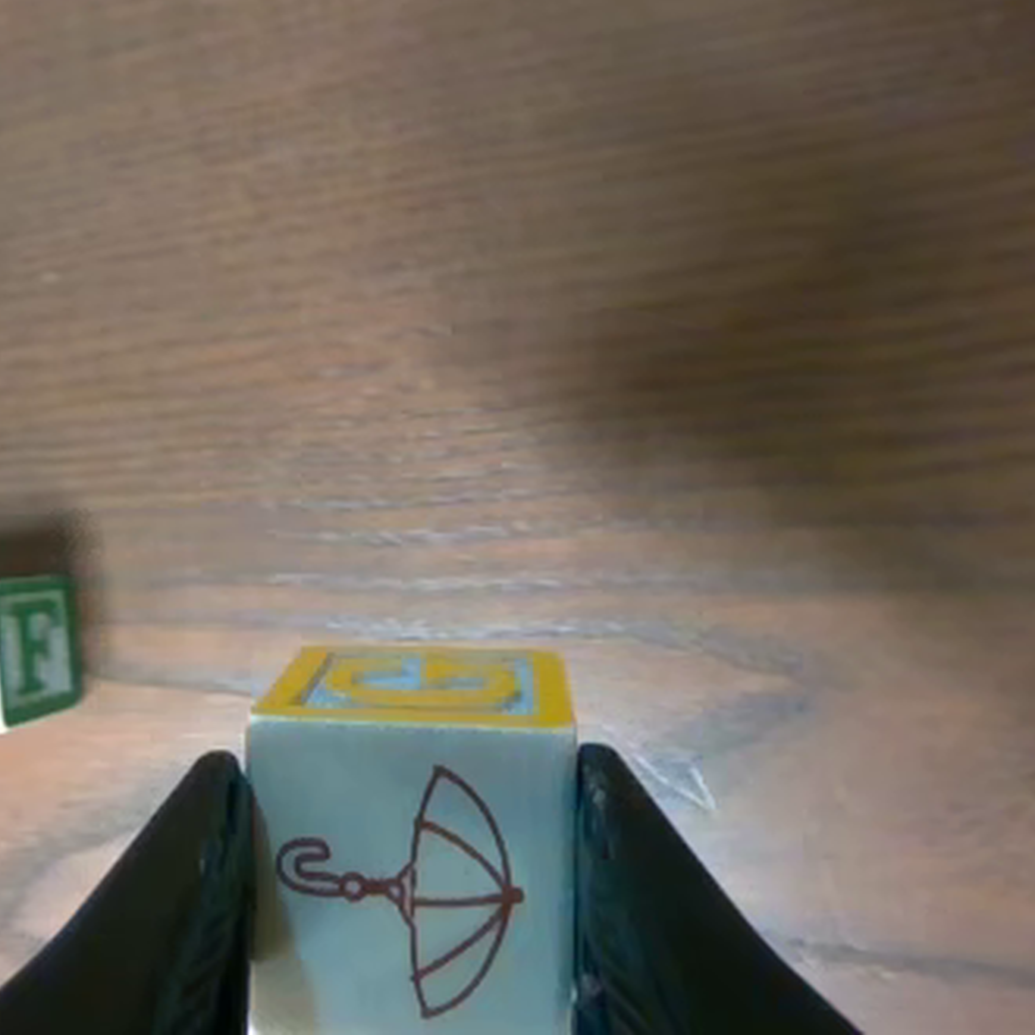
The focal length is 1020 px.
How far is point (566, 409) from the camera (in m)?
0.21
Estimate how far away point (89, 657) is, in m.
0.23
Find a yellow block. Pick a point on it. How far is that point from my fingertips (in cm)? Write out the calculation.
Where the fingertips would meet: at (389, 839), depth ≈ 9.5 cm
Yellow block: at (349, 685), depth ≈ 9.8 cm
Ahead = object depth - fingertip depth = 9.8 - 9.5 = 0.3 cm
Right of the fingertips ≈ -0.4 cm
Down from the fingertips ≈ -1.4 cm
Straight-line distance = √(ahead² + right² + down²) = √(0.3² + (-0.4)² + (-1.4)²) = 1.5 cm
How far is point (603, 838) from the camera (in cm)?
8.0
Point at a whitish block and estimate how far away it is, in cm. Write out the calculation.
Location: (412, 738)
Edges: (261, 840), (572, 840)
Apparent span = 572 - 261 = 311 px
True span ≈ 2.6 cm
Distance from the camera = focal length · true span / apparent span = 1020 · 2.6 / 311 = 8.5 cm
